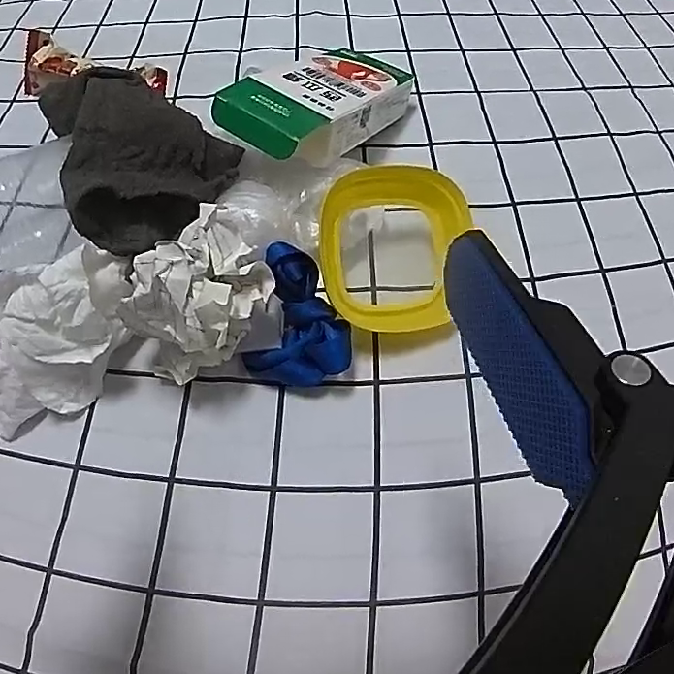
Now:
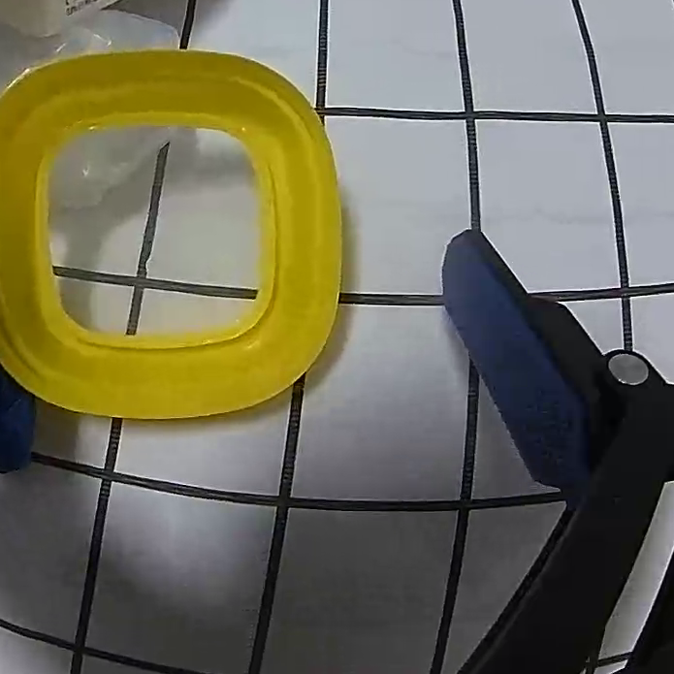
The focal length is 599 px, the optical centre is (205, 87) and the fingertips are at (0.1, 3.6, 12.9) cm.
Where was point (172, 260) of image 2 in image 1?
[385, 278]
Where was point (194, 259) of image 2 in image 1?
[396, 277]
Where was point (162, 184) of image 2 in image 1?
[373, 247]
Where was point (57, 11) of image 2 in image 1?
[330, 154]
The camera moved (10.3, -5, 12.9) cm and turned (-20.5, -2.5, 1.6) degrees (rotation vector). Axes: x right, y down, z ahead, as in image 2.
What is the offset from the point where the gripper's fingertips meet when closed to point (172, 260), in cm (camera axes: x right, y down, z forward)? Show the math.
In image 1: (385, 278)
Lens distortion: too large to triangulate
Depth ≈ 13.6 cm
Right of the camera ≈ -0.8 cm
Down from the camera ≈ 4.1 cm
From the fingertips = (right, down, depth) - fingertips = (-0.8, 4.1, 13.6) - (0.1, 3.6, 12.9) = (-0.9, 0.5, 0.7) cm
Between the fingers? maybe
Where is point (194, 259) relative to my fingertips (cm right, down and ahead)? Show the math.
In image 1: (396, 277)
Lens distortion: too large to triangulate
Depth ≈ 13.6 cm
Right of the camera = (x - centre x) * depth / focal length = (194 - 205) * 13.6 / 599 = -0.2 cm
Down from the camera = (y - centre y) * depth / focal length = (259 - 87) * 13.6 / 599 = 3.9 cm
From the fingertips = (right, down, depth) - fingertips = (-0.2, 3.9, 13.6) - (0.1, 3.6, 12.9) = (-0.3, 0.3, 0.7) cm
Between the fingers? maybe
